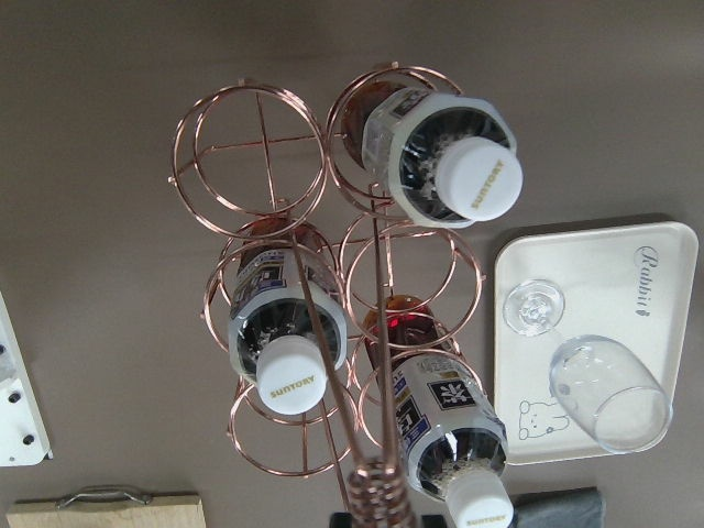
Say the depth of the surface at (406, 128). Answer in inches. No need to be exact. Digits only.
11
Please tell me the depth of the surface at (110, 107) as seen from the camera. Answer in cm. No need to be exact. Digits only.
50
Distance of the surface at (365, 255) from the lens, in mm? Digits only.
577
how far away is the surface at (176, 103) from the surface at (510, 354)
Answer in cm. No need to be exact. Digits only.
48
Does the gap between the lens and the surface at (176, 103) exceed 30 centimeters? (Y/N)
Y
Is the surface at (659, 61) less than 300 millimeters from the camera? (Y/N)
N
